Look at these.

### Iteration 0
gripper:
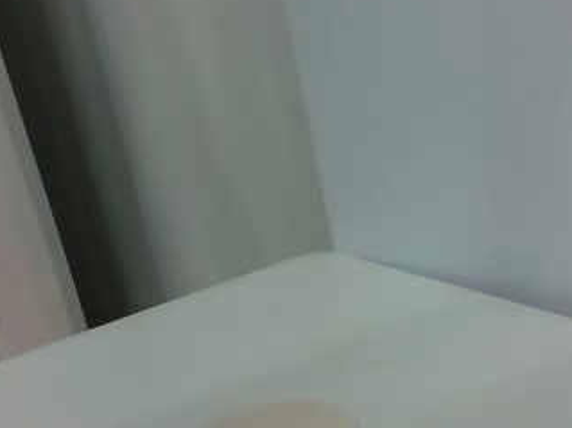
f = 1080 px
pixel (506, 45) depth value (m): 0.65
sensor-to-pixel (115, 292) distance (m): 1.83
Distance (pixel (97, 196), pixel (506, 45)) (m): 1.19

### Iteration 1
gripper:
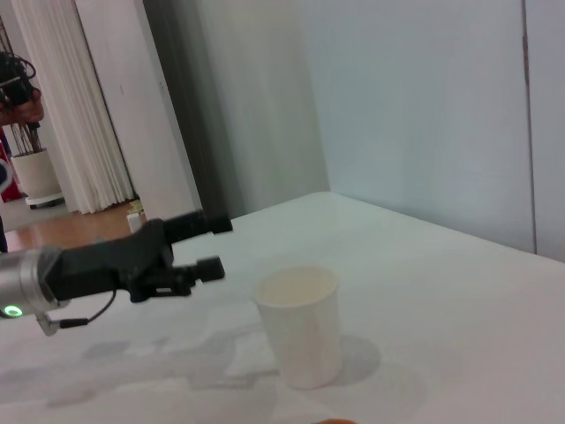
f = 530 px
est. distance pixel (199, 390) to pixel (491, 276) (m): 0.30
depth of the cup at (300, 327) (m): 0.40

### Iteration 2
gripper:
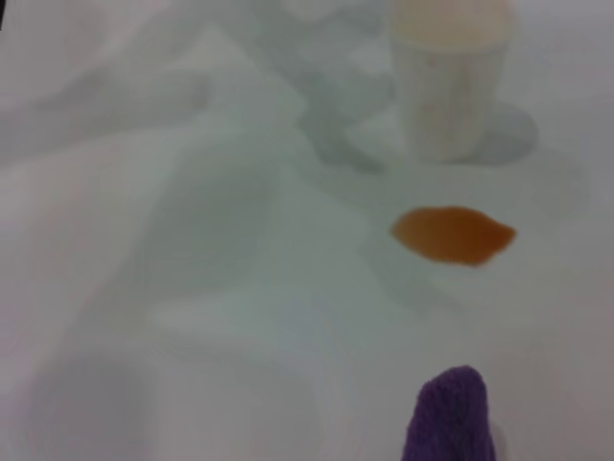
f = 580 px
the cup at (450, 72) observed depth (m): 0.31
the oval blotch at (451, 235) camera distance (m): 0.32
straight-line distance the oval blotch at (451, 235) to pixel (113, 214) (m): 0.20
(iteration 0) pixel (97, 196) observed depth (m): 1.75
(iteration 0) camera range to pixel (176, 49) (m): 1.35
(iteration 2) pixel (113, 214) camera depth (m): 0.35
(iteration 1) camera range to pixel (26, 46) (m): 2.83
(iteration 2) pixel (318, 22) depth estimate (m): 0.49
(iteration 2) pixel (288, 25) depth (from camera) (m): 0.49
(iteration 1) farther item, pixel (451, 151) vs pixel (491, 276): pixel (451, 151)
